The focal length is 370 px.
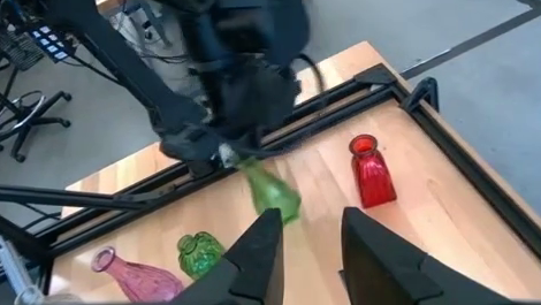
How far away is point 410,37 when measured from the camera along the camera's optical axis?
209.9 cm

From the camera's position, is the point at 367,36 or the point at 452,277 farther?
the point at 367,36

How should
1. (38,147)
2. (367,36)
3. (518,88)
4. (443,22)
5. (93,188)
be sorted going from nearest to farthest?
1. (93,188)
2. (518,88)
3. (443,22)
4. (367,36)
5. (38,147)

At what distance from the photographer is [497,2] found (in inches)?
79.91

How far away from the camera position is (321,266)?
51.7 cm

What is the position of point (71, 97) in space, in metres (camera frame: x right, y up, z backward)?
(-1.608, 0.447, -3.029)

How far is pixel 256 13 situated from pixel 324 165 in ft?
1.19

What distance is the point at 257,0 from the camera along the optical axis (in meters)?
0.31

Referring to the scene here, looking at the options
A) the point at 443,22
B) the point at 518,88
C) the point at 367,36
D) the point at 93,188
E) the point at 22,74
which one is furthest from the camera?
the point at 22,74

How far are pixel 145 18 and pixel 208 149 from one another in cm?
299.2

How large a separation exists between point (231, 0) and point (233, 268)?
30.2 cm

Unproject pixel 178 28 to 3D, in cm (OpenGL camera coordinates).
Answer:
(-8.8, 11.9, -36.2)

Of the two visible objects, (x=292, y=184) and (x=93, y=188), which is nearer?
(x=292, y=184)

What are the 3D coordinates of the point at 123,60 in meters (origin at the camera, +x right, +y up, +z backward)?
(-0.184, 0.115, -0.471)

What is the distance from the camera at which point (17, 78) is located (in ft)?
12.28

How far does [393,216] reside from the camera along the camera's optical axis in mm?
527

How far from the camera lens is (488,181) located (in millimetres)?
500

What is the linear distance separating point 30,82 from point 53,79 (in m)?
0.35

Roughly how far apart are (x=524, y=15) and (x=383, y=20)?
28.68 inches

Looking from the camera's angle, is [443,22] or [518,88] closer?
[518,88]

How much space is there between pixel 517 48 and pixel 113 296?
1993mm

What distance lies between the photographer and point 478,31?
1.94 metres

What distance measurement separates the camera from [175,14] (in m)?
0.34
